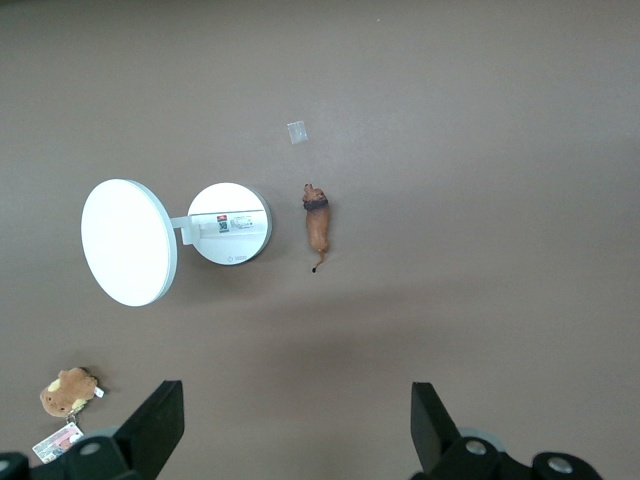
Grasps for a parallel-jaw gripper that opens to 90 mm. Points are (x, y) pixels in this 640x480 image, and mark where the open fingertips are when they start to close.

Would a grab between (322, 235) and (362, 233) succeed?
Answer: No

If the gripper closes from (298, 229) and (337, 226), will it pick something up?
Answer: Yes

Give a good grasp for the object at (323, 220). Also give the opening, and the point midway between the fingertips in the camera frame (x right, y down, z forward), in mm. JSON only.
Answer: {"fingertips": [[295, 218], [338, 221]], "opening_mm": 59, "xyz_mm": [-9, -33, 536]}

